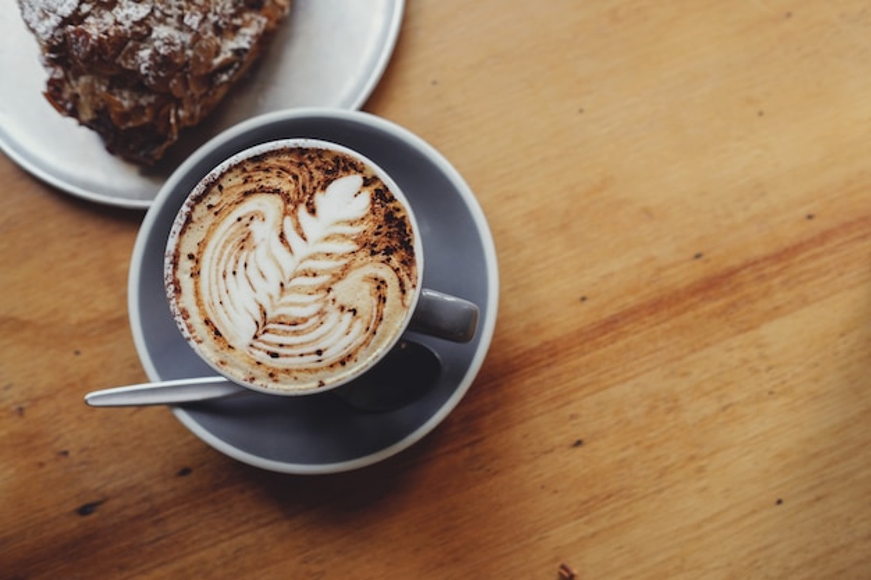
Ignore everything else; how wide is the white ceramic cup located at <270, 281>, in cm? A rough figure will do.
About 9 centimetres.

From this photo, how wide is the cappuccino located at <292, 267>, in cm? A rough figure will do.
About 9 centimetres.

Range to the cappuccino located at <292, 267>, in cm? A rough figure will do.
About 43 centimetres.

Determine whether the gray saucer located at <324, 412> is narrower than 20 centimetres.
Yes.

Grasp planning: width of the saucer rim located at <459, 191>, in cm? A rough figure will do.
About 14 centimetres.

